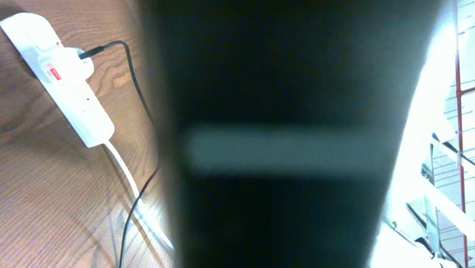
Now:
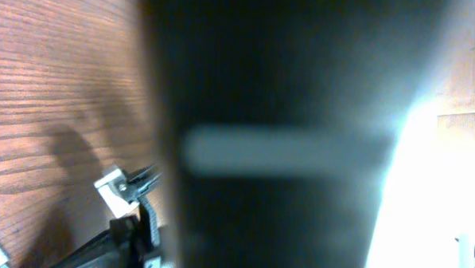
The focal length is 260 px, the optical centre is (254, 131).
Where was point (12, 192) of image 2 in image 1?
out of view
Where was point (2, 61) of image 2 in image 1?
out of view
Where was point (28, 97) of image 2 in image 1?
out of view
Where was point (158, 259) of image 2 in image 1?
out of view
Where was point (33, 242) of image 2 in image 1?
out of view
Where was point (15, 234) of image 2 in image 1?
out of view
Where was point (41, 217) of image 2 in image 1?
out of view
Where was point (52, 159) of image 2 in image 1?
out of view
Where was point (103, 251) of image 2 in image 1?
out of view
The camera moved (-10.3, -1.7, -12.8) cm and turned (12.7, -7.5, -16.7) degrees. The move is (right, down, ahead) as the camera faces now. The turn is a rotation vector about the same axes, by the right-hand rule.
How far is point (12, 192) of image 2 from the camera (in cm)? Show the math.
Same point in image 1: out of view, so can't triangulate
Depth by eye ~ 21.2 cm
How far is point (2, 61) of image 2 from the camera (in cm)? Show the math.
Same point in image 1: out of view, so can't triangulate
Depth by eye ~ 21.1 cm
